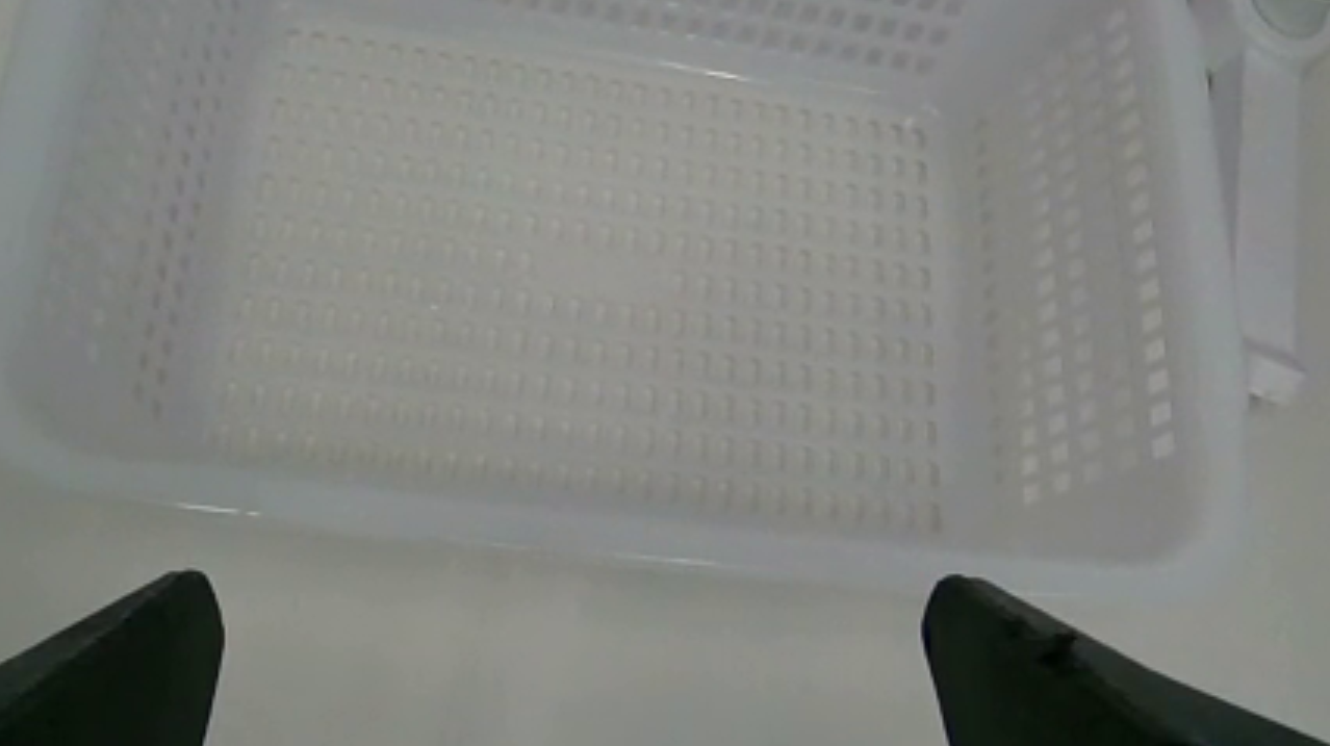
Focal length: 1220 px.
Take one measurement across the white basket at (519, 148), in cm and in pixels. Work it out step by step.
Physical span ~ 34.9 cm
Edges: (12, 72), (1225, 257)
Span in the image = sqrt((1225 - 12)**2 + (257 - 72)**2) = 1227 px
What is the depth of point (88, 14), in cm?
33.3
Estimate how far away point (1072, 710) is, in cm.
10.9
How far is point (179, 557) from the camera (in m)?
0.386
